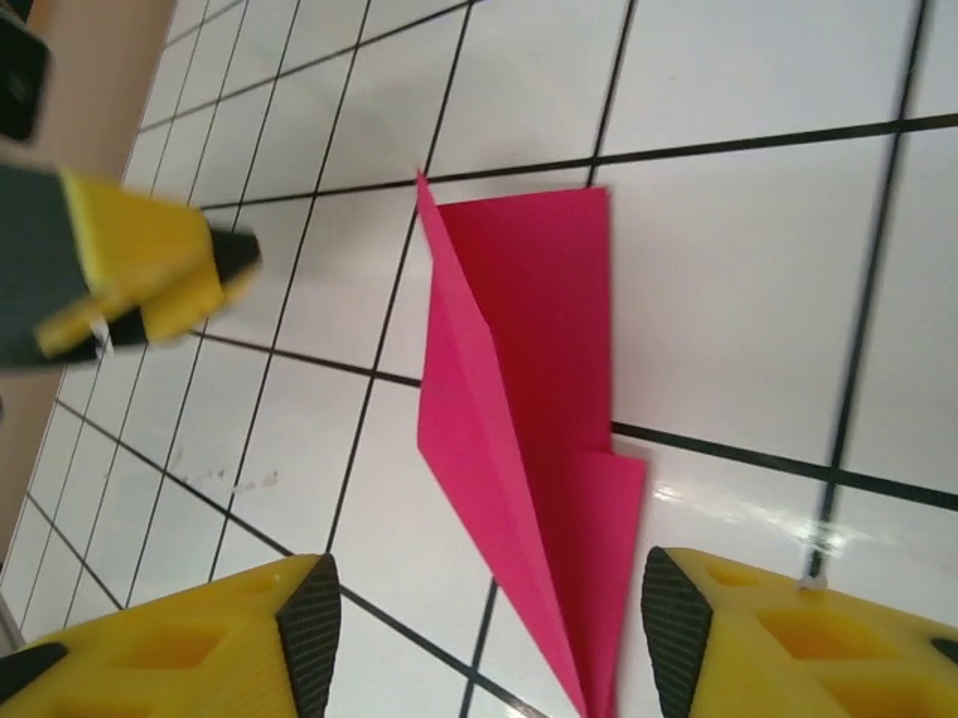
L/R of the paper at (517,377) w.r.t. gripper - Right.
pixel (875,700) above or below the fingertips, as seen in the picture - Below.
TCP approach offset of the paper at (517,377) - 5.3 inches.
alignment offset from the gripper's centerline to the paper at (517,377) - 0.5 inches to the right, 1.3 inches down.
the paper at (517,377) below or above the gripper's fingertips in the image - Above.
